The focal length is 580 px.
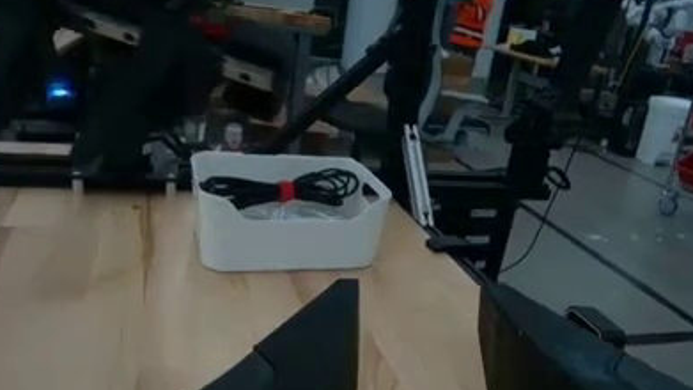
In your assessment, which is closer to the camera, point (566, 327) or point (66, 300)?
point (566, 327)

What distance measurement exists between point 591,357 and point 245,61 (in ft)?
0.833

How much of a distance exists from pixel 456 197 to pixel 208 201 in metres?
0.430

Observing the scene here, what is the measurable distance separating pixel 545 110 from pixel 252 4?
164.6 centimetres

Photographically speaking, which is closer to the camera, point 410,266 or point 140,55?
point 140,55

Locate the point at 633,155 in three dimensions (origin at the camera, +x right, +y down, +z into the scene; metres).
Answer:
(2.405, -0.334, 4.679)

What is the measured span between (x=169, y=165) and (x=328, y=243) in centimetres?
29.5

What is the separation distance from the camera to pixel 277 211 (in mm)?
623

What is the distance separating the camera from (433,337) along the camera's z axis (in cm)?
49.8

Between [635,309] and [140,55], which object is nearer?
[140,55]

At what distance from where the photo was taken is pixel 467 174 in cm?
89.0

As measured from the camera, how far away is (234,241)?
0.551 metres

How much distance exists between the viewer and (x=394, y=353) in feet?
1.535

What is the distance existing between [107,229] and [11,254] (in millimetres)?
96

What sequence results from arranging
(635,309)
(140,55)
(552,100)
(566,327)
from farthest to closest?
1. (635,309)
2. (552,100)
3. (140,55)
4. (566,327)

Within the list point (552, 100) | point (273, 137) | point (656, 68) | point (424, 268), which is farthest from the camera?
point (656, 68)

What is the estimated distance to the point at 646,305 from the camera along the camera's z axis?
248.0 cm

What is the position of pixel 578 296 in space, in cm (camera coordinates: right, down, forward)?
(103.8, 45.6, 249.5)

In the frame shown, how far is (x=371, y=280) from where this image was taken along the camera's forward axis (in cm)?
58.3

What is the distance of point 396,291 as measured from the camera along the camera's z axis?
56.8 centimetres

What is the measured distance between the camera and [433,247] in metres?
0.675

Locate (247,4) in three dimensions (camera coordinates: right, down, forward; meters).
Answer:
(-0.378, -0.730, 2.244)

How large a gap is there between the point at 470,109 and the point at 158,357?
3.104 meters
